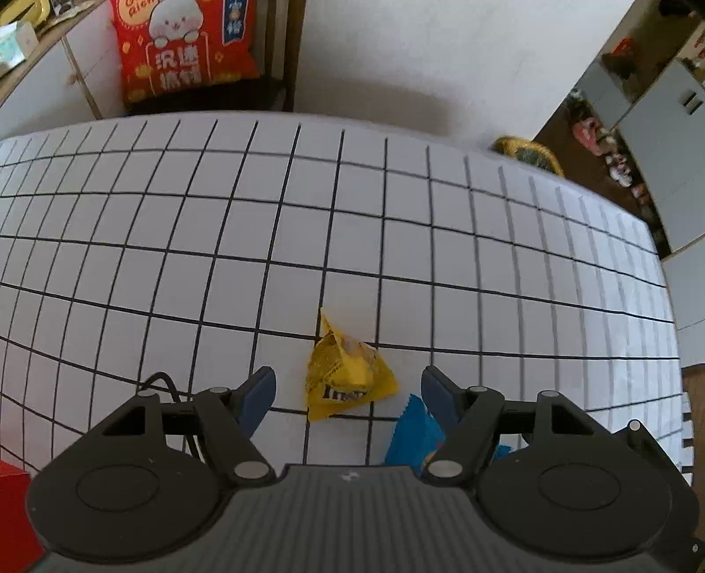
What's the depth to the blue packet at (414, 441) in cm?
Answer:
16.5 cm
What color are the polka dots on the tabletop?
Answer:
The tabletop has no polka dots; it has a grid of dark lines on white.
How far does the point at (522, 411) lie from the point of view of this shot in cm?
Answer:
8.0 cm
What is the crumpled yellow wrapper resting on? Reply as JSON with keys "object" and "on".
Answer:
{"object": "crumpled yellow wrapper", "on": "table with a grid pattern"}
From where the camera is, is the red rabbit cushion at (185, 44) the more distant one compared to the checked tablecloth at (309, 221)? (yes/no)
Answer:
yes
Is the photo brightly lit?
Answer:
No, the lighting is rather dim and muted.
